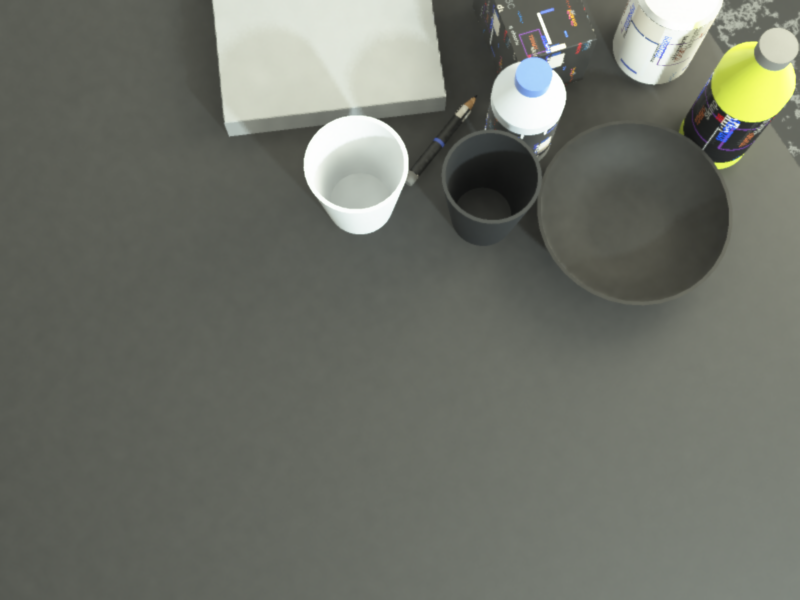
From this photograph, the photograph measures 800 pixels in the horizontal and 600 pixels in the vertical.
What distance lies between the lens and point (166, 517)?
896 mm

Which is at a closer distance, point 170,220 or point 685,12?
point 685,12

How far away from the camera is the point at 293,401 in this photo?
92.1cm

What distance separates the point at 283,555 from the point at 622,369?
1.086 ft

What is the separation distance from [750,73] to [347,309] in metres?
0.386

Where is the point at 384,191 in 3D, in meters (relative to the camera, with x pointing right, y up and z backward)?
(-0.014, 0.098, -0.965)

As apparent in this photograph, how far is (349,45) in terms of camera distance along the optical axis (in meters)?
0.972

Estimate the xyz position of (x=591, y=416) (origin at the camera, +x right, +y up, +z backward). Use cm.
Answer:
(16.5, -10.0, -91.8)

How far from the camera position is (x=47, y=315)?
94.0cm

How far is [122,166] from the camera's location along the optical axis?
97.5cm

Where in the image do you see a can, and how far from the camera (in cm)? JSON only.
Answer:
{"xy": [661, 37], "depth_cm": 91.0}

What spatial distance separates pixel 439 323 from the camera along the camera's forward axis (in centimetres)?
93.9

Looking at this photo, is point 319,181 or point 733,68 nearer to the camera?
point 733,68

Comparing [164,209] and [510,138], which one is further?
[164,209]

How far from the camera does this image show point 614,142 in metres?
0.957

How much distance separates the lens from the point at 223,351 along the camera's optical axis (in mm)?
932

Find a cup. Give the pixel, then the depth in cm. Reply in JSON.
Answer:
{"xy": [489, 185], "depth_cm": 96.1}

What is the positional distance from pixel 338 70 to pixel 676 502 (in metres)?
0.482

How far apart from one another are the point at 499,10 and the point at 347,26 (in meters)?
0.144
